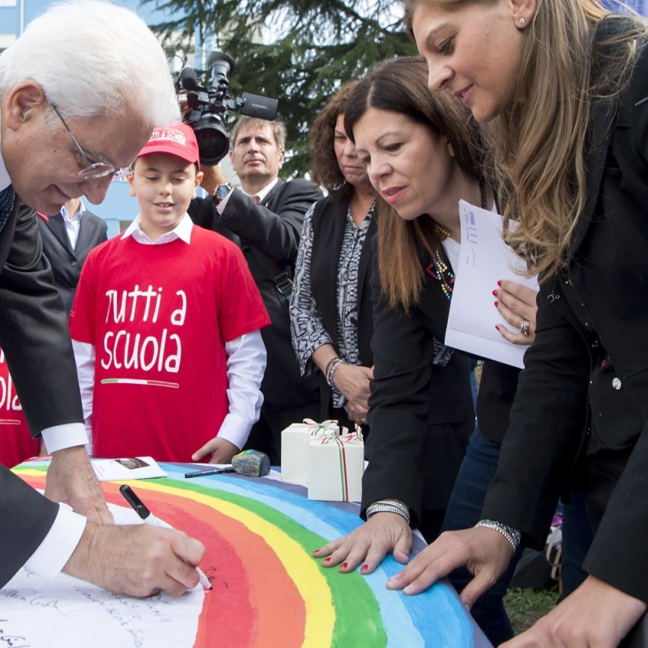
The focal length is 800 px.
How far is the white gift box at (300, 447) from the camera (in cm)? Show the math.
Endpoints: (306, 418), (306, 484)
Real size ≈ 16.0 cm
Size in the image = 484 - 418 = 66 px
Depth = focal length × real size / size in the image = 800 × 16.0 / 66 = 193.9 cm
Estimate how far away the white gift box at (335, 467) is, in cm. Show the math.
Endpoints: (338, 436), (338, 501)
Real size ≈ 14.6 cm
Size in the image = 501 - 436 = 65 px
Depth = focal length × real size / size in the image = 800 × 14.6 / 65 = 179.7 cm
